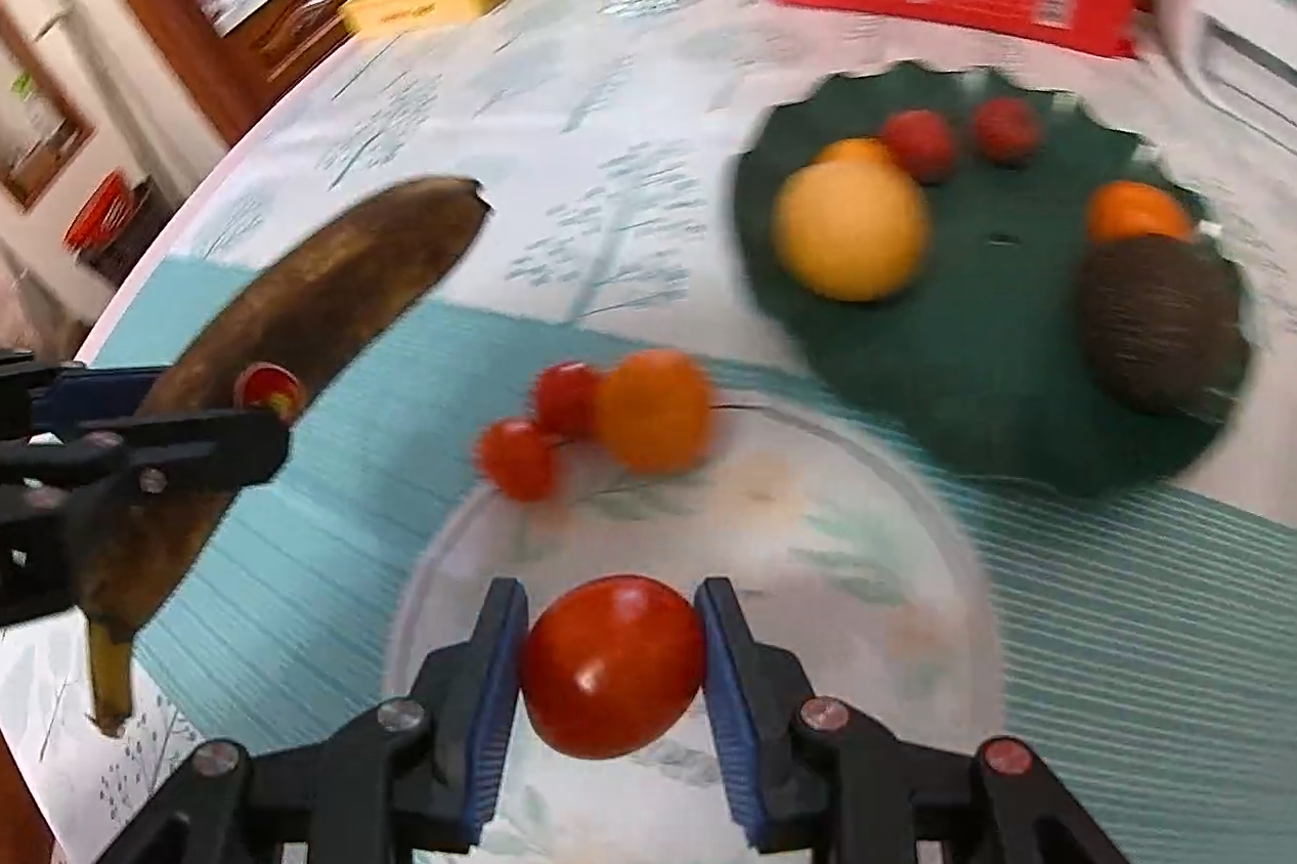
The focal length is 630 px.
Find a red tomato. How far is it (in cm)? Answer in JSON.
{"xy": [615, 654], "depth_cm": 10.1}
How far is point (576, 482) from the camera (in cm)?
22.1
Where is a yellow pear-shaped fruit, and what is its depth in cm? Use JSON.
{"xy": [849, 224], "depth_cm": 19.0}
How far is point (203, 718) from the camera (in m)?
0.21
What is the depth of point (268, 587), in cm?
23.1
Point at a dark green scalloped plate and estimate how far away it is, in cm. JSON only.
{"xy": [974, 358], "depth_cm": 19.9}
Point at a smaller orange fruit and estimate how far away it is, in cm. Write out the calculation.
Pixel: (655, 418)
Edge pixels: (654, 349), (654, 473)
Size in the image = 473 − 349 = 124 px
True size ≈ 4.0 cm
Depth = focal length × true size / size in the image = 630 × 4.0 / 124 = 20.3 cm
